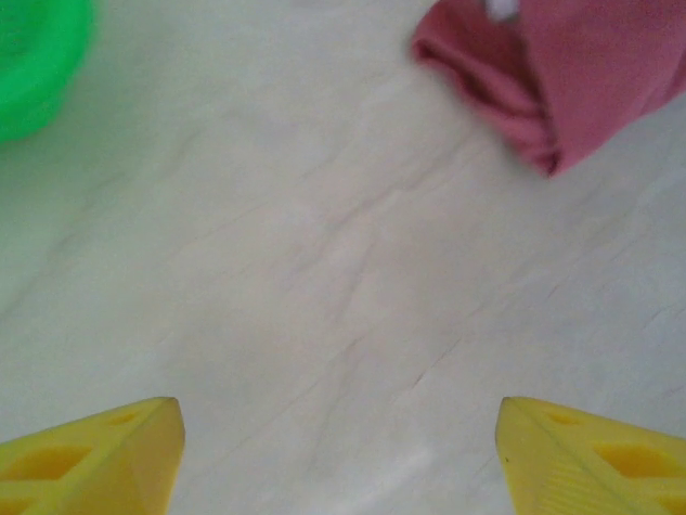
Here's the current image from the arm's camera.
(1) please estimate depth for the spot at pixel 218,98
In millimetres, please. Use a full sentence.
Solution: Relative to the camera, the spot at pixel 218,98 sits at a depth of 282 millimetres.
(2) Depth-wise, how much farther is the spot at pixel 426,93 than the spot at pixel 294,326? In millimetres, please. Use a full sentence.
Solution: How much farther the spot at pixel 426,93 is than the spot at pixel 294,326 from the camera: 54 millimetres.
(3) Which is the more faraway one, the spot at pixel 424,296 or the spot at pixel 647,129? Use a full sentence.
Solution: Of the spot at pixel 424,296 and the spot at pixel 647,129, the one with the larger depth is the spot at pixel 647,129.
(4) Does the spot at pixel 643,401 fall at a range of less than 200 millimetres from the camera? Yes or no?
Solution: No.
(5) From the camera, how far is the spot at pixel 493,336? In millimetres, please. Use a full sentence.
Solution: The photo places the spot at pixel 493,336 at a depth of 323 millimetres.
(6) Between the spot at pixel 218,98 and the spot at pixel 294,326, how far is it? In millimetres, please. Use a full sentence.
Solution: Taking depth into account, the spot at pixel 294,326 and the spot at pixel 218,98 are 160 millimetres apart.
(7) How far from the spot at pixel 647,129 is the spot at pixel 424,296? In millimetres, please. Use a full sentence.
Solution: The 3D distance between the spot at pixel 424,296 and the spot at pixel 647,129 comes to 288 millimetres.
